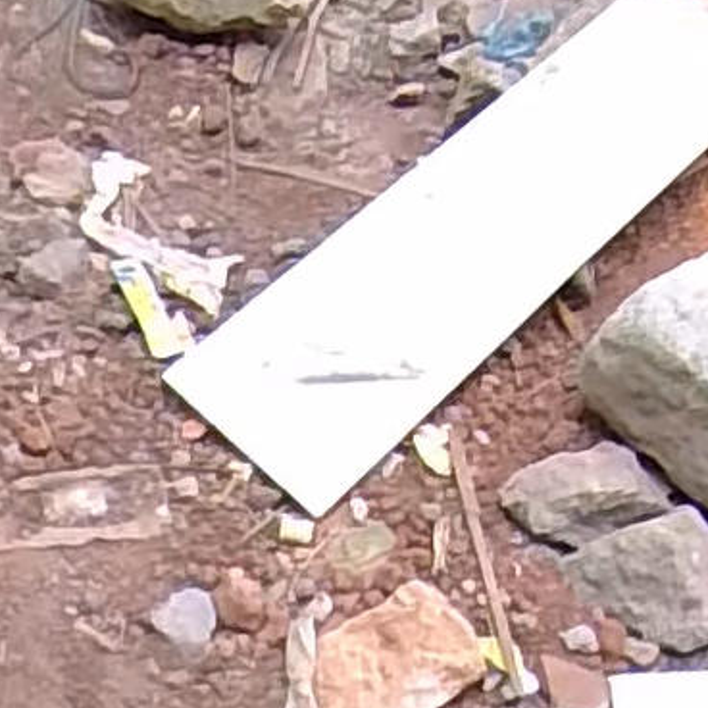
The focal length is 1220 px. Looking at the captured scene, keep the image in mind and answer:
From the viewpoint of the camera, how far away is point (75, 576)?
518 mm

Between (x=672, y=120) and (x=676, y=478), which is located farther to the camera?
(x=672, y=120)

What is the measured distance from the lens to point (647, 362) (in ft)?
1.732

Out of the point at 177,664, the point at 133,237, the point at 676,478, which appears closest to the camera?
the point at 177,664

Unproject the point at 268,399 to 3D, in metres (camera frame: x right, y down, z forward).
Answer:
(-0.039, 0.021, 0.564)

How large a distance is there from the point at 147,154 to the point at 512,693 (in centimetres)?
35.4

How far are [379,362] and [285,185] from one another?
0.145 m

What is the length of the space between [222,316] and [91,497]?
112 mm

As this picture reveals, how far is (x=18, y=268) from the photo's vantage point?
0.620 m

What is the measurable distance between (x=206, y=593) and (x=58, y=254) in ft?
0.676

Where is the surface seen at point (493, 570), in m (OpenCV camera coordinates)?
(0.060, 0.093, 0.523)

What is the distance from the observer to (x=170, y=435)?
0.555m

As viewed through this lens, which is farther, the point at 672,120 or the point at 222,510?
the point at 672,120

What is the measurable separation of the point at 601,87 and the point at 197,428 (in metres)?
0.286

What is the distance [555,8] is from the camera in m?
0.752

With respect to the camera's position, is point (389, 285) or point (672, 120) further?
point (672, 120)

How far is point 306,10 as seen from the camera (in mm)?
726

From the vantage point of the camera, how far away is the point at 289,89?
70.9cm

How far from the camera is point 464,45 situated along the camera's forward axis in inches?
28.56

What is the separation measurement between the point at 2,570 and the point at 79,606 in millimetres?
37

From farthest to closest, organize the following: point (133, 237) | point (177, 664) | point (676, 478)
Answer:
1. point (133, 237)
2. point (676, 478)
3. point (177, 664)

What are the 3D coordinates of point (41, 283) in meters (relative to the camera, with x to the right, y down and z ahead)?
(-0.156, -0.035, 0.617)

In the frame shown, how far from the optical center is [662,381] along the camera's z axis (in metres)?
0.527
